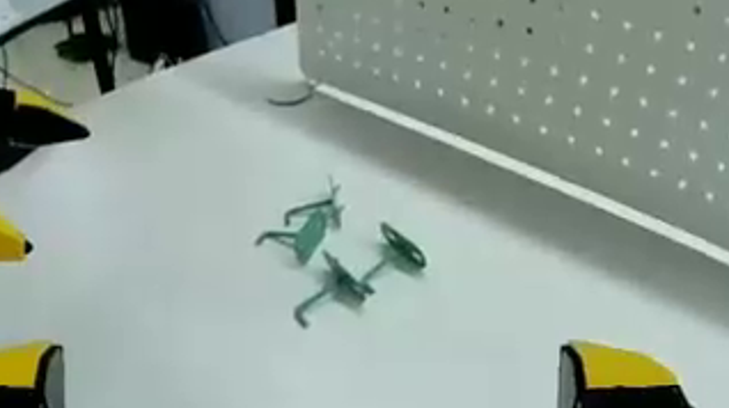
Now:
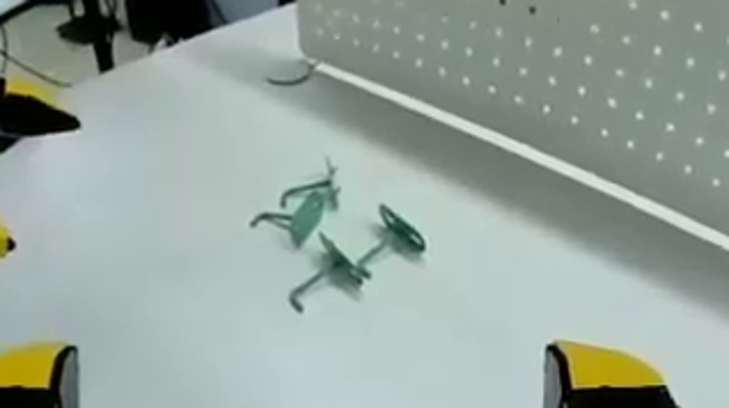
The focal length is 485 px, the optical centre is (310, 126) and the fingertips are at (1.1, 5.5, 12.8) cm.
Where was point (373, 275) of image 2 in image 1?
[376, 292]
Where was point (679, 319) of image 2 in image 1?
[675, 329]
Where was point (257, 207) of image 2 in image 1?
[262, 225]
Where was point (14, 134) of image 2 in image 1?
[26, 144]
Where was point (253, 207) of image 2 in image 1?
[257, 225]
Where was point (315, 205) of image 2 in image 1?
[318, 223]
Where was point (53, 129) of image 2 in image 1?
[64, 139]
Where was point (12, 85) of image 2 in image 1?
[22, 97]
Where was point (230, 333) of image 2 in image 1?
[236, 347]
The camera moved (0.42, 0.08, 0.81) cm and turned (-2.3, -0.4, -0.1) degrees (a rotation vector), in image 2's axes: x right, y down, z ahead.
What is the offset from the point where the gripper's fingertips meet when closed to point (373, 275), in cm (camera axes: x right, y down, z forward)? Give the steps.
Same point in image 1: (376, 292)
Lens distortion: small
Corrected for the turn = (376, 292) rotated by (2.3, 0.4, 0.1) degrees = (378, 271)
Shift in x = 378 - 373 = 5 px, too small to triangulate
Depth ~ 29.1 cm
Right of the camera ~ 3.9 cm
Down from the camera ~ 9.3 cm
From the fingertips = (right, down, depth) - fingertips = (3.9, 9.3, 29.1) - (1.1, 5.5, 12.8) = (2.8, 3.8, 16.3) cm
Between the fingers? no
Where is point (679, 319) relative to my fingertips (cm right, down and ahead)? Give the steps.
Same point in image 1: (675, 329)
Lens distortion: too large to triangulate
Depth ~ 22.4 cm
Right of the camera ~ 23.5 cm
Down from the camera ~ 12.3 cm
From the fingertips = (right, down, depth) - fingertips = (23.5, 12.3, 22.4) - (1.1, 5.5, 12.8) = (22.4, 6.8, 9.6) cm
Between the fingers? no
